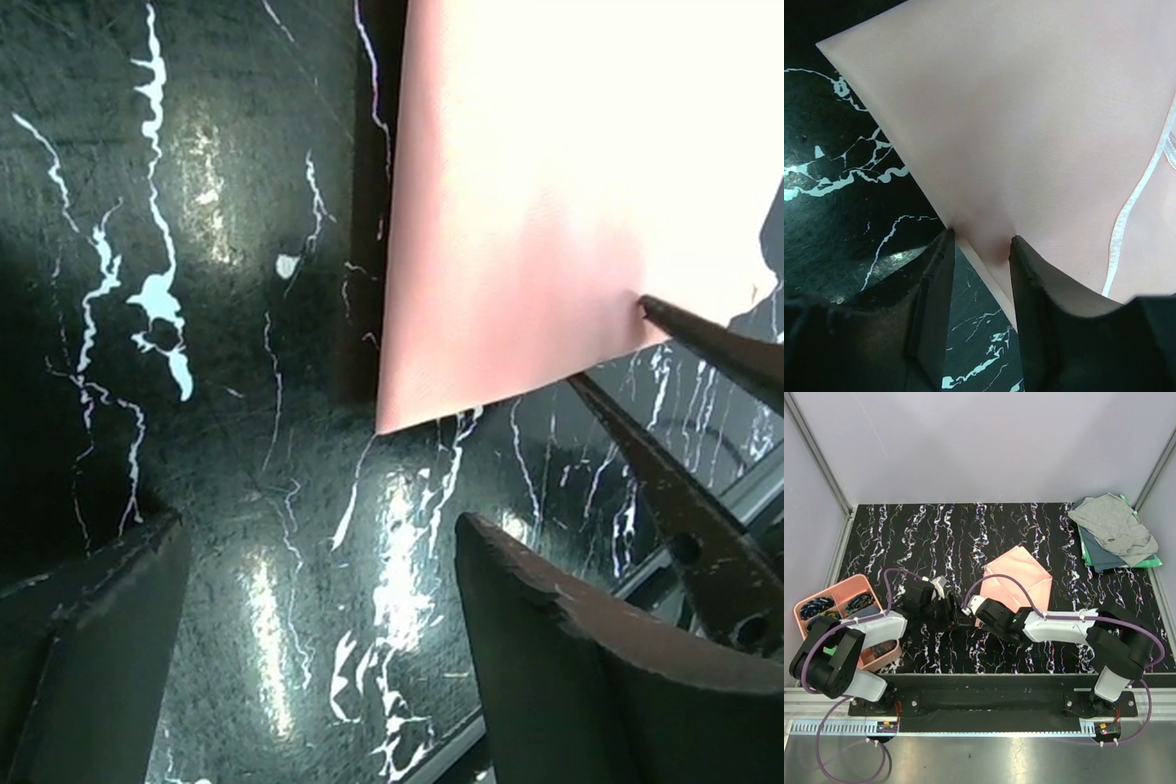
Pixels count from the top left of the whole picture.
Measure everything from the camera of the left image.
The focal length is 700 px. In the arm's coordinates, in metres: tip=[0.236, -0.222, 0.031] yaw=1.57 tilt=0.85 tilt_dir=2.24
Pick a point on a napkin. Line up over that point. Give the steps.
Napkin: at (577, 179)
Going straight down, the gripper lands at: (255, 490)
Gap right in the picture: about 0.098 m
Gap up in the picture: about 0.069 m
Picture right, in the arm's axes = (cos(yaw), sin(yaw)) = (cos(1.57), sin(1.57)) = (0.001, 1.000)
Picture up, in the arm's axes = (-sin(yaw), cos(yaw)) = (-1.000, 0.001)
Move = gap right * picture right + gap up * picture up = 0.098 * (0.001, 1.000) + 0.069 * (-1.000, 0.001) = (-0.069, 0.098) m
New position = tip + move = (0.236, -0.222) + (-0.069, 0.098) = (0.167, -0.124) m
Length of the move = sqrt((-0.069)^2 + 0.098^2) = 0.120 m
Lined up before moving (within 0.02 m)? 0.120 >= 0.02, so no
